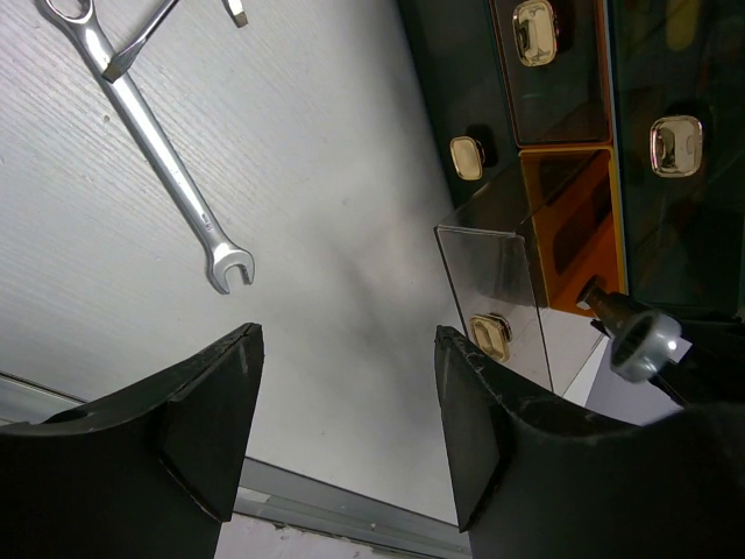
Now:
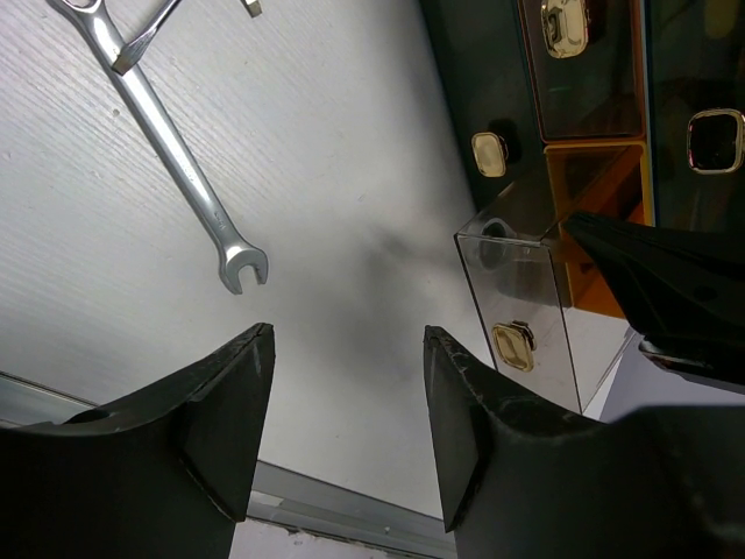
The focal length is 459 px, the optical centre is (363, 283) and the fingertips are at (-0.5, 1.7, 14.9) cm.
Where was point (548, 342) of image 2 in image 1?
[525, 337]
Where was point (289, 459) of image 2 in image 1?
[275, 455]
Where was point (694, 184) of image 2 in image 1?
[661, 189]
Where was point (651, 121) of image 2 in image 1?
[617, 127]
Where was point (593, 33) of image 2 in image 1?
[561, 43]
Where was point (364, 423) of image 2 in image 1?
[349, 420]
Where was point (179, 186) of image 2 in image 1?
[167, 189]
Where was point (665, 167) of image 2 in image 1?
[633, 172]
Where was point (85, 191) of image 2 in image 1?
[76, 194]
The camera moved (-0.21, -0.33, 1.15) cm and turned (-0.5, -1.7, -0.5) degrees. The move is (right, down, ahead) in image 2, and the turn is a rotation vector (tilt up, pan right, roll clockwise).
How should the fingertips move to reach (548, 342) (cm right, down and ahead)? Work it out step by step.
Same point in image 1: (525, 337)
Lens distortion: small
Corrected for the turn = (525, 337) rotated by (0.5, 1.7, 0.5) degrees = (540, 335)
Disparity in x = 540 - 548 = -8 px, too small to triangulate
Estimated depth: about 29.1 cm
Right of the camera = (x - centre x) * depth / focal length = (548 - 363) * 29.1 / 459 = 11.7 cm
Down from the camera = (y - centre y) * depth / focal length = (342 - 283) * 29.1 / 459 = 3.7 cm
Offset = (right, down, depth) - fingertips = (11.7, 3.7, 29.1) - (-0.5, 1.7, 14.9) = (12.2, 2.0, 14.2) cm
Is that point where the fingertips would close? no
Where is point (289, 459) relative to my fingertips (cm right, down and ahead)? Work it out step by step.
Same point in image 1: (275, 455)
Lens distortion: small
Corrected for the turn = (275, 455) rotated by (0.5, 1.7, 0.5) degrees = (288, 449)
Disparity in y = 449 - 459 = -10 px
Pixels from centre = 449 - 283 = 166 px
Depth = (focal length * move down - pixels from centre * move ahead) / disparity = (459 * (-0.33) - 166 * 1.15) / (-10) = (-151.47 - 190.9) / (-10) = -342.37 / (-10) = 34.2 cm
Right of the camera = (x - centre x) * depth / focal length = (289 - 363) * 34.2 / 459 = -5.5 cm
Down from the camera = (y - centre y) * depth / focal length = (459 - 283) * 34.2 / 459 = 13.1 cm
Offset = (right, down, depth) - fingertips = (-5.5, 13.1, 34.2) - (-0.5, 1.7, 14.9) = (-5.0, 11.4, 19.3) cm
Is that point where the fingertips would close? no
